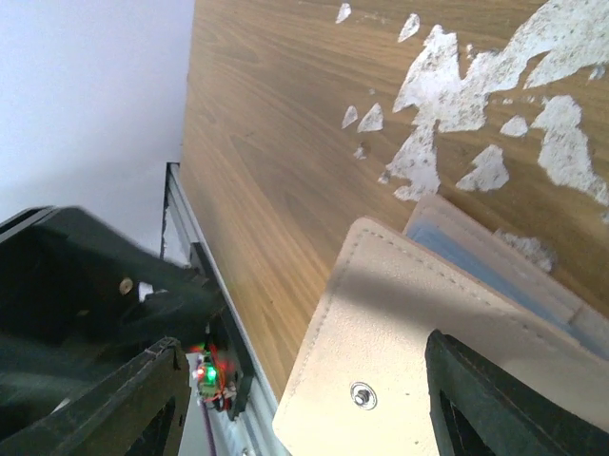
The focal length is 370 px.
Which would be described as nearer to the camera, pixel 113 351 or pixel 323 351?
pixel 323 351

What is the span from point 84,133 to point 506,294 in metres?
0.563

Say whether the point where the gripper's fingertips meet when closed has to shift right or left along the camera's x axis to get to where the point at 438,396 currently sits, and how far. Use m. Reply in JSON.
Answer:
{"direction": "right", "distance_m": 0.032}

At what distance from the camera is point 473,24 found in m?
0.119

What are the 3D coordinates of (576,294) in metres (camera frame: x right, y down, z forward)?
(0.070, 0.017, 0.095)

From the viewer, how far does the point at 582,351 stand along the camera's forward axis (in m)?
0.078

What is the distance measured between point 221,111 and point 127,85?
22.6 centimetres

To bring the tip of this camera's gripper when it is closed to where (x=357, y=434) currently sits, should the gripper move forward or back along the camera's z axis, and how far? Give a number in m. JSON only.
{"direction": "forward", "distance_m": 0.025}

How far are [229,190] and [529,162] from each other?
0.270 meters

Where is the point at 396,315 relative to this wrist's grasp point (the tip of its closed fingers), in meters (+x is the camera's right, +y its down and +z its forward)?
(0.025, -0.009, 0.008)

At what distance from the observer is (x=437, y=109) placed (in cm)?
13.3

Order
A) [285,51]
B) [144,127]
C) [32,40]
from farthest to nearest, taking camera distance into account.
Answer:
1. [144,127]
2. [32,40]
3. [285,51]

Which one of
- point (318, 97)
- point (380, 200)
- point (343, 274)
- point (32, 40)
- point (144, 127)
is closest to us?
point (343, 274)

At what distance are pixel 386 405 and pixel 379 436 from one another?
0.013 metres

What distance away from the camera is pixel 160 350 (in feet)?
0.276

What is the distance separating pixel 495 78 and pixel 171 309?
0.142m

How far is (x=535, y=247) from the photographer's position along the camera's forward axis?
0.104 m

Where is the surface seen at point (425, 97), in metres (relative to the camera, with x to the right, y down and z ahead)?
(0.044, -0.049, 0.137)

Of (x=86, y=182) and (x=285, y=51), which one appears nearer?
(x=285, y=51)

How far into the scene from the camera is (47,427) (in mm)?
55

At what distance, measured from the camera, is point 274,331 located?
0.854 feet

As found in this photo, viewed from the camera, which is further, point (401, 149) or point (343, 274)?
point (401, 149)

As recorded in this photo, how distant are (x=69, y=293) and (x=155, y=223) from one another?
493 mm

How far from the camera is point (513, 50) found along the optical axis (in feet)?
0.356

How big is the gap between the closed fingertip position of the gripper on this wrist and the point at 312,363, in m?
0.034

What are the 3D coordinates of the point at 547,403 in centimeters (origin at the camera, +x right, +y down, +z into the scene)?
(3.9, 2.8, 6.0)

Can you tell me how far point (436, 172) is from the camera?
0.134m
